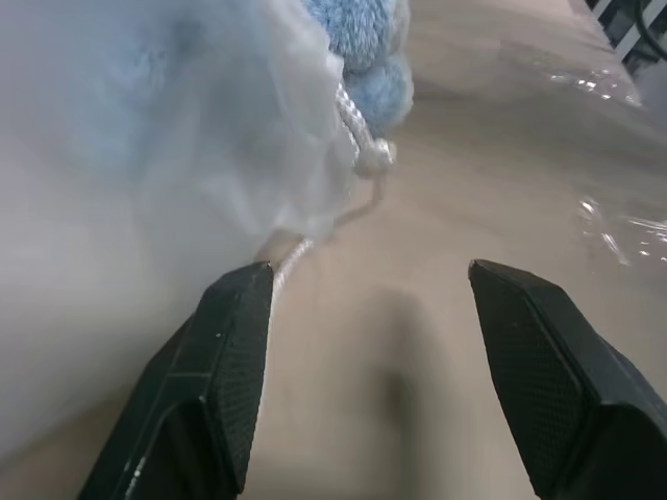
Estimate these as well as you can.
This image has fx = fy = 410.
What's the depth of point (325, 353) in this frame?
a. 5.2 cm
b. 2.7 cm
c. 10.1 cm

c

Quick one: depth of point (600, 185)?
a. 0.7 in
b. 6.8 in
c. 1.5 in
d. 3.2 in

b

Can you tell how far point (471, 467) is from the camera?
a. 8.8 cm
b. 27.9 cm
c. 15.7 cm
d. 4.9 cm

a

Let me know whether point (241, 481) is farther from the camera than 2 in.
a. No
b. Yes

b

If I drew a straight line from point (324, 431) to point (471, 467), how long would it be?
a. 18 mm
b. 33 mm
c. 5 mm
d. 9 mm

b

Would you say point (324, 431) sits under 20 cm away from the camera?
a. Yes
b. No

a

